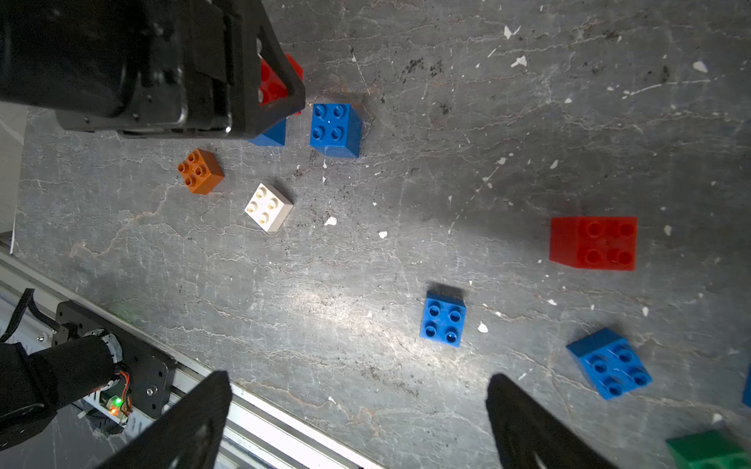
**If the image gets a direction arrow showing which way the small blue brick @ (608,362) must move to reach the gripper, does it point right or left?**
left

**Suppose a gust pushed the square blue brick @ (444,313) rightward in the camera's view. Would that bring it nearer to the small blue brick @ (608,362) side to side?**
yes

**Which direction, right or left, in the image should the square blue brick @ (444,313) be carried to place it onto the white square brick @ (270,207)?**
left

